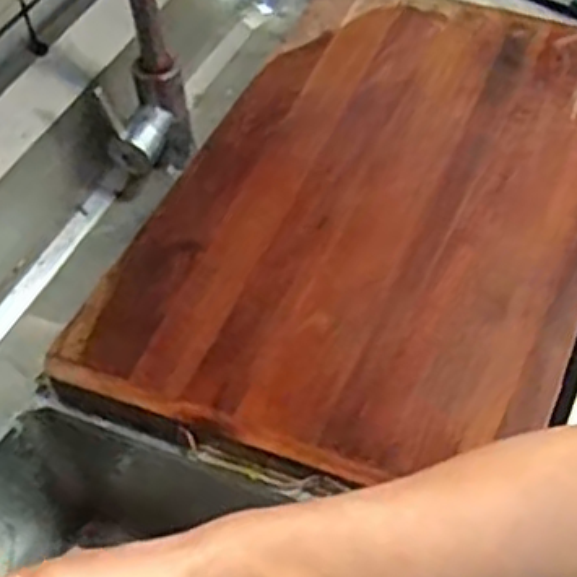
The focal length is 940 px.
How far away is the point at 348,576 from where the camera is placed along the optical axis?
1.164 ft

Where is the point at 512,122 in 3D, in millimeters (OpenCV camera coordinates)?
(217, -160, 912)

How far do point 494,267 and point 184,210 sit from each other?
27.8cm

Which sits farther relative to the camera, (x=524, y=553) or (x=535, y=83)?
(x=535, y=83)

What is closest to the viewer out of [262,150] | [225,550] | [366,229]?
[225,550]

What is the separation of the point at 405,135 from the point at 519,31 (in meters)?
0.25

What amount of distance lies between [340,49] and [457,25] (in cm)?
15.1

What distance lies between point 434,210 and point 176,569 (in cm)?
55.4

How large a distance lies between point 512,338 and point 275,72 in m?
0.39

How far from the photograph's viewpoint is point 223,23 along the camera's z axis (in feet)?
3.75

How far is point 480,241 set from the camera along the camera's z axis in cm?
82.0

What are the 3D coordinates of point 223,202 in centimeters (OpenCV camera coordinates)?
(-5.9, -7.9, 88.4)

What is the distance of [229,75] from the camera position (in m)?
1.06

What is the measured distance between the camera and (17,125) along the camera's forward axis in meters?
0.86

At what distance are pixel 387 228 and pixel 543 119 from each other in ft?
0.72

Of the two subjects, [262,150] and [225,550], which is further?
[262,150]

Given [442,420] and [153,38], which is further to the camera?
[153,38]

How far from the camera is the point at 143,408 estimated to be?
0.71 m

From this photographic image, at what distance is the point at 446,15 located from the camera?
107.1 cm

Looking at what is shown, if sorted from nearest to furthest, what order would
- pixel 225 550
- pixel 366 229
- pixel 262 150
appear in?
pixel 225 550
pixel 366 229
pixel 262 150

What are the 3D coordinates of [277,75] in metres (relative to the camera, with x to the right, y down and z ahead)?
(-0.010, -0.214, 0.975)

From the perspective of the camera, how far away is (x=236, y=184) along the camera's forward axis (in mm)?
906

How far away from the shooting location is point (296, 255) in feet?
2.65
